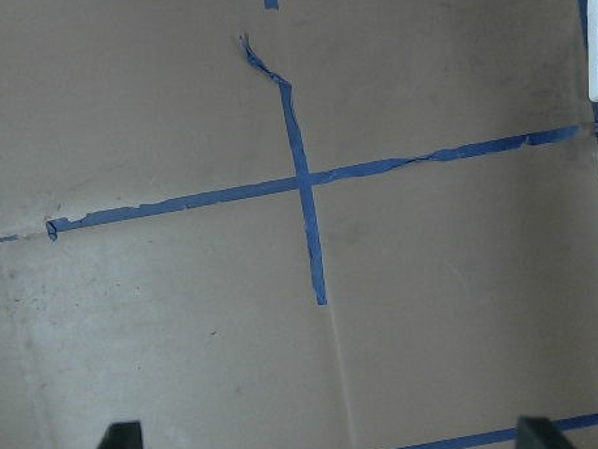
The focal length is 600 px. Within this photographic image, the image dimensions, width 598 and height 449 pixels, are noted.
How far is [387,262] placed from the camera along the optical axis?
492 mm

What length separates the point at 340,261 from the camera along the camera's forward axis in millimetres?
491

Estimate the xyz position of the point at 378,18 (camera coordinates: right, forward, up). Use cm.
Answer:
(6.2, 46.6, 15.9)

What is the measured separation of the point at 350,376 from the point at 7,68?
1.205 ft

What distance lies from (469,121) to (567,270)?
14.7 centimetres

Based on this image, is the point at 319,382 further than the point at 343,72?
Yes

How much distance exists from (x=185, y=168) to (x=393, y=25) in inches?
7.74

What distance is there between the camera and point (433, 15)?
0.466m

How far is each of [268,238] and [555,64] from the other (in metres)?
0.263

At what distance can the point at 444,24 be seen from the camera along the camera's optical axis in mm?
468

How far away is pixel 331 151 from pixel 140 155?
15.1 cm

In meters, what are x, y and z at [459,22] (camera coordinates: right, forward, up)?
(0.125, 0.468, 0.156)

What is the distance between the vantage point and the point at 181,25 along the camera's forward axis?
461 mm

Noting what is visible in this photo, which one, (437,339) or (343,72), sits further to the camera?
(437,339)

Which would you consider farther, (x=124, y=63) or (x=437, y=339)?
(x=437, y=339)

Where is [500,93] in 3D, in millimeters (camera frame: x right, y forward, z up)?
(158, 477, 103)

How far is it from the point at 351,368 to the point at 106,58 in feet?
1.038

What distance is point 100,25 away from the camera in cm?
45.9

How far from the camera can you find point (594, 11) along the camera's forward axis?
462 mm

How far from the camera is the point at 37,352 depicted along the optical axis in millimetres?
494

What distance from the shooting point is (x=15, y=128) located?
1.536ft
